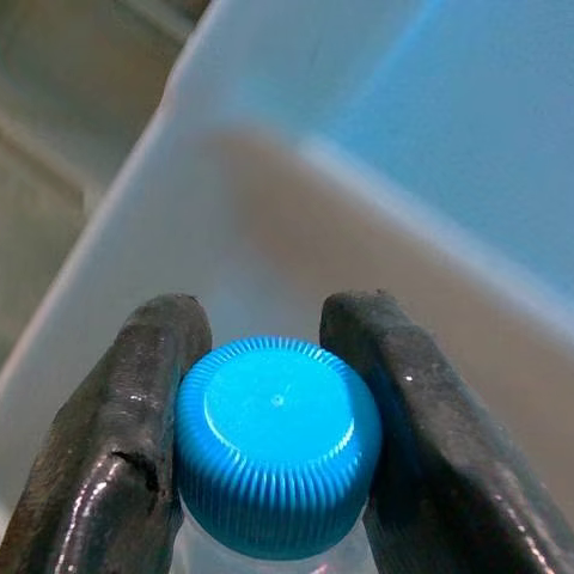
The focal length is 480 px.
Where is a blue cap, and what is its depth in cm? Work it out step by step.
Location: (278, 423)
Edges: (176, 448), (379, 448)
Size in pixels = 379 - 176 = 203 px
Physical size ≈ 2.9 cm
Depth = focal length × physical size / size in pixels = 480 × 2.9 / 203 = 6.9 cm
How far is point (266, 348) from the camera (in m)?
0.078
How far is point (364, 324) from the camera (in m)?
0.080
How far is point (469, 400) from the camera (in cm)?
6.2
